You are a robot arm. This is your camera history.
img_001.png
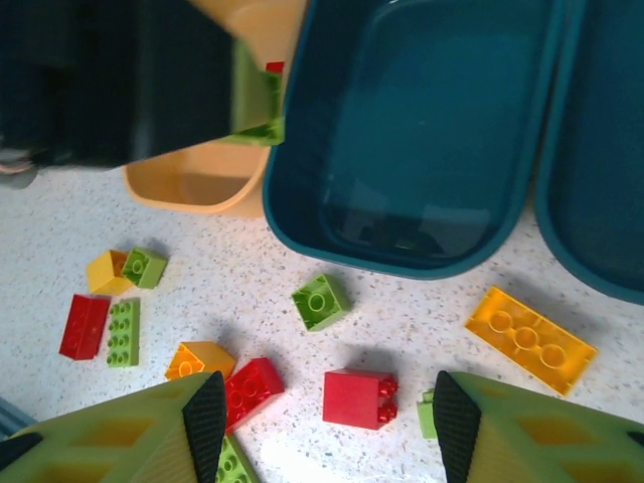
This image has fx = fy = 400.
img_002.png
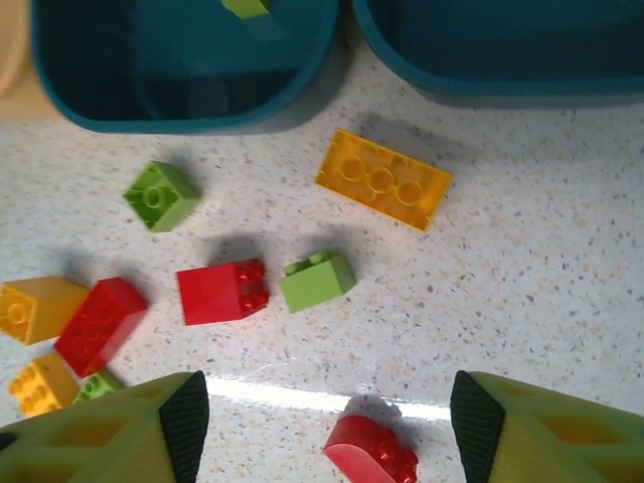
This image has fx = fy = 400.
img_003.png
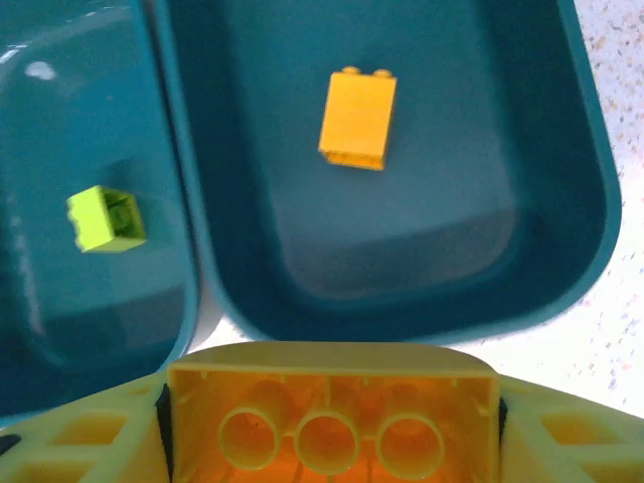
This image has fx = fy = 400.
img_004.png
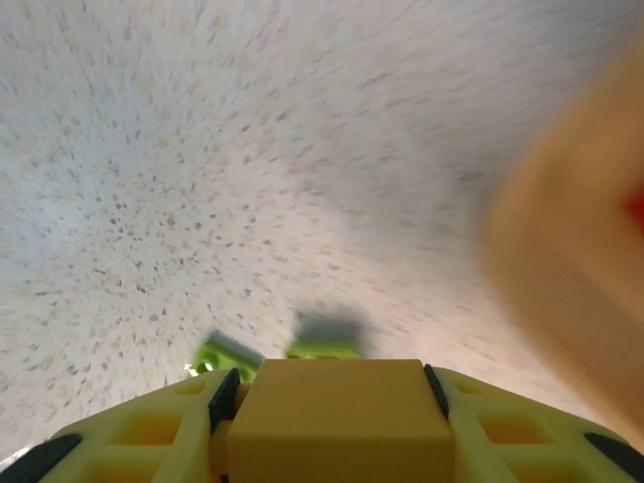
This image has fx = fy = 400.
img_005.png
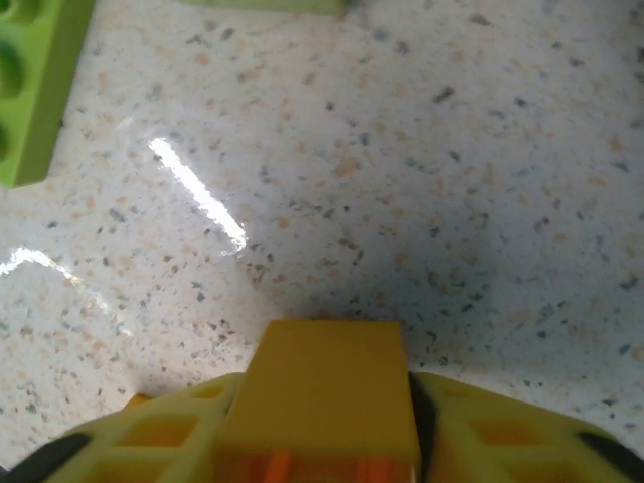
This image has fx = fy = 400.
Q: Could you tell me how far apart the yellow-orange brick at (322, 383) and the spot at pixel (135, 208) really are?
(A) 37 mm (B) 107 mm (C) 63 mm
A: C
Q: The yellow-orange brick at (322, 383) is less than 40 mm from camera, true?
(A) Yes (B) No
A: B
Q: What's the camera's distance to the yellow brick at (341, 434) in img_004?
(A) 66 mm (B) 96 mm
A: A
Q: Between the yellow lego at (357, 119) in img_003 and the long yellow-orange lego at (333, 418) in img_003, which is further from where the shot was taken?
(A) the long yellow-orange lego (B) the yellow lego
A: B
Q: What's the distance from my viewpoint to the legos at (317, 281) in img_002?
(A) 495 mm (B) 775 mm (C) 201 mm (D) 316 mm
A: C
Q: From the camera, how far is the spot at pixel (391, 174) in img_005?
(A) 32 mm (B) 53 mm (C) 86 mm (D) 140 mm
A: C
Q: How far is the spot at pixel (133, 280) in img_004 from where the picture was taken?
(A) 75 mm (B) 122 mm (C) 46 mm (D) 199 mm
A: D
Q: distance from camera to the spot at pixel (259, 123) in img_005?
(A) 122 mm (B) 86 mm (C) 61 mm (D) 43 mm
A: B
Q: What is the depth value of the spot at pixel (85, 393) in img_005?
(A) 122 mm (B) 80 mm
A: A
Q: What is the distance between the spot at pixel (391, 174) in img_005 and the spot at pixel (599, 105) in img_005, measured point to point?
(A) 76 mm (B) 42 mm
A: B
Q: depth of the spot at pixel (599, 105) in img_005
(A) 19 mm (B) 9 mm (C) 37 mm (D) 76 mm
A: D
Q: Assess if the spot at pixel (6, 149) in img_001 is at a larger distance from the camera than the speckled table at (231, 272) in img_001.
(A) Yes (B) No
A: B
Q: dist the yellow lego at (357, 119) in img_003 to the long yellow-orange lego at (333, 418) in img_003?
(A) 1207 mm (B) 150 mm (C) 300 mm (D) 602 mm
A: B
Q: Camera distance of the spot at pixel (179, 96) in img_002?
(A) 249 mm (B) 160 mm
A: A
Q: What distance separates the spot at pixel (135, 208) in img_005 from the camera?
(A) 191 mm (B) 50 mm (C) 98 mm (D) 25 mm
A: C
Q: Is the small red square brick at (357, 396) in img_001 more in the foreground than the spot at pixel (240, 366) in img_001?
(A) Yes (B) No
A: A
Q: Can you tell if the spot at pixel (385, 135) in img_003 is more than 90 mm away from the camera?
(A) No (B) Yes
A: B
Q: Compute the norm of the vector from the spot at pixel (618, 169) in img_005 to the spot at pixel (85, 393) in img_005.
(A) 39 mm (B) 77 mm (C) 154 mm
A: C
